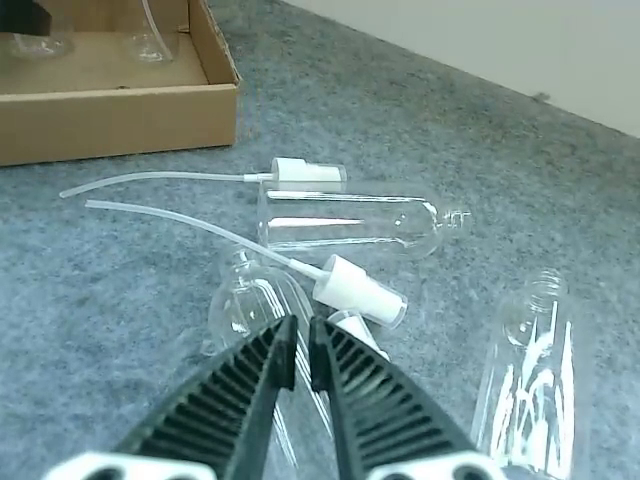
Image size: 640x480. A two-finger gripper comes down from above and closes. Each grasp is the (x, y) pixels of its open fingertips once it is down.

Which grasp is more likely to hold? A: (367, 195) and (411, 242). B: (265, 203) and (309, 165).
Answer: B

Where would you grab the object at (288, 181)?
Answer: [[315, 162], [353, 205]]

